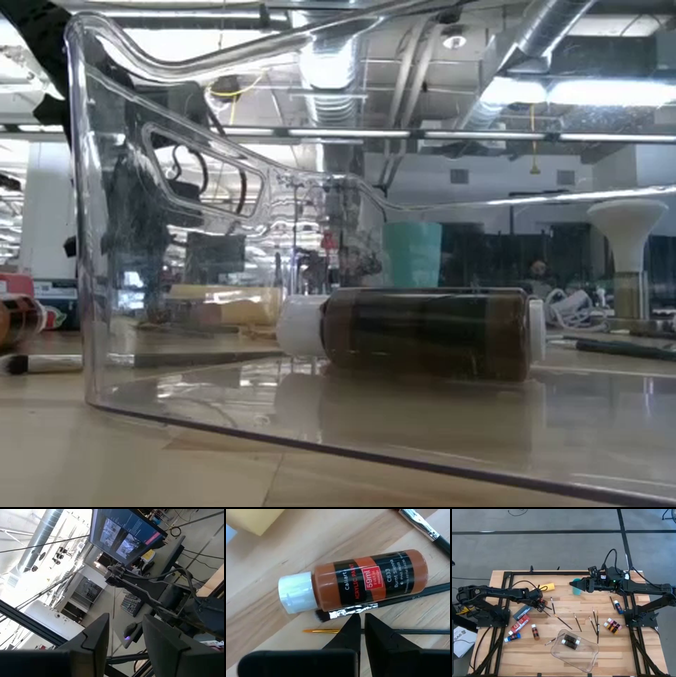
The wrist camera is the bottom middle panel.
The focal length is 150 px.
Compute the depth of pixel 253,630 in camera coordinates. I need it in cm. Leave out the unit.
12.5
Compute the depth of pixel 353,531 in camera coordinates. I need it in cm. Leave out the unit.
12.8
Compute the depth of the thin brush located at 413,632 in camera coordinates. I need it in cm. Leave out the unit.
12.7
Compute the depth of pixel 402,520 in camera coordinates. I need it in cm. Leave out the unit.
12.9
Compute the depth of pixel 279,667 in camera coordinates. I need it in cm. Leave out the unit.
3.9
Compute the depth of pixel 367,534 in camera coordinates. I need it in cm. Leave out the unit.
12.8
